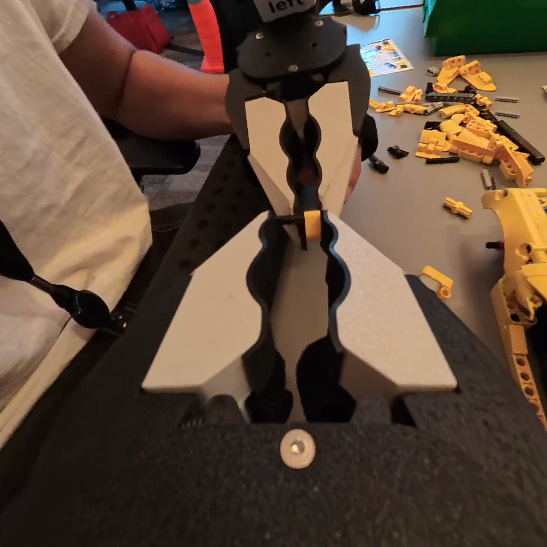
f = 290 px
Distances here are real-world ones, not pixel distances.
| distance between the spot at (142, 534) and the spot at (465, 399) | 6.0 cm. |
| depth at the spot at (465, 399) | 5.9 cm. |
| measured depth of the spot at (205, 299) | 8.9 cm. |
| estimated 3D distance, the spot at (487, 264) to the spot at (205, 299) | 21.8 cm. |
